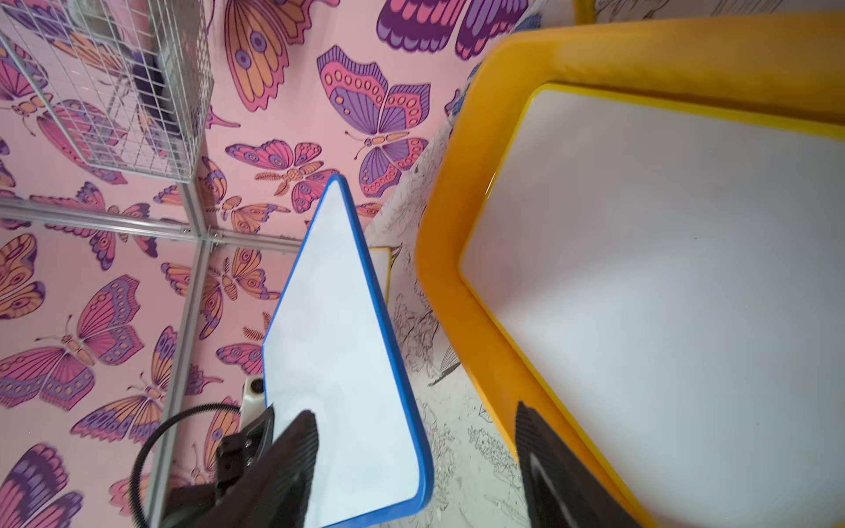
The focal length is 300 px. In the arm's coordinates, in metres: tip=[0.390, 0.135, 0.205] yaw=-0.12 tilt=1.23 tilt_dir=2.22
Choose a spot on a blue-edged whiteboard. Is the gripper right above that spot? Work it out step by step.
Blue-edged whiteboard: at (332, 360)
Where the gripper would land: (693, 396)
Offset right in the image ~ -0.141 m
Offset up in the image ~ 0.015 m
Image right, in the arm's axes = (cos(yaw), sin(yaw)) = (cos(-0.12), sin(-0.12)) = (0.993, -0.120)
Image up, in the arm's axes = (-sin(yaw), cos(yaw)) = (0.120, 0.993)
Move = offset right * image right + offset up * image up = -0.141 * (0.993, -0.120) + 0.015 * (0.120, 0.993) = (-0.138, 0.032) m
New position = tip + move = (0.390, 0.135) + (-0.138, 0.032) = (0.252, 0.167) m
Distance to move = sqrt((-0.138)**2 + 0.032**2) = 0.142 m
Lined up (within 0.02 m)? 0.142 >= 0.02, so no
